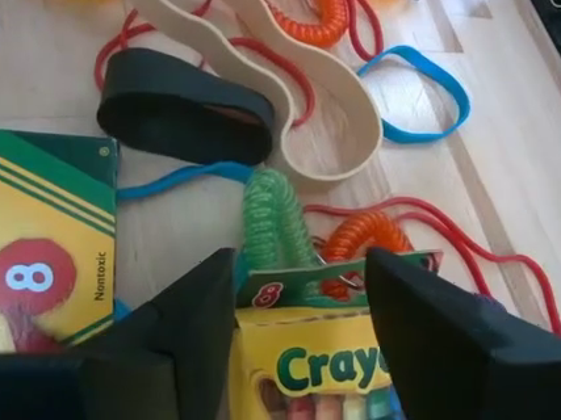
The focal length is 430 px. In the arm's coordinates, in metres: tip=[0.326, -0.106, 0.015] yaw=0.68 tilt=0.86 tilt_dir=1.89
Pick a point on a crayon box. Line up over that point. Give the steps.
Crayon box: pixel (330, 340)
Where the gripper would land: (297, 266)
Offset right in the picture ≈ 0.009 m
Offset up in the picture ≈ -0.019 m
Picture right, in the arm's axes = (cos(yaw), sin(yaw)) = (cos(0.68), sin(0.68)) = (0.778, 0.629)
Picture up, in the arm's axes = (-sin(yaw), cos(yaw)) = (-0.629, 0.778)
Move = offset right * picture right + offset up * picture up = 0.009 * (0.778, 0.629) + (-0.019) * (-0.629, 0.778) = (0.019, -0.009) m
Goal = tip + move = (0.326, -0.106) + (0.019, -0.009) = (0.345, -0.115) m
Distance to move = sqrt(0.019^2 + (-0.009)^2) = 0.021 m
Lined up before the move (within 0.02 m)? 0.021 >= 0.02, so no
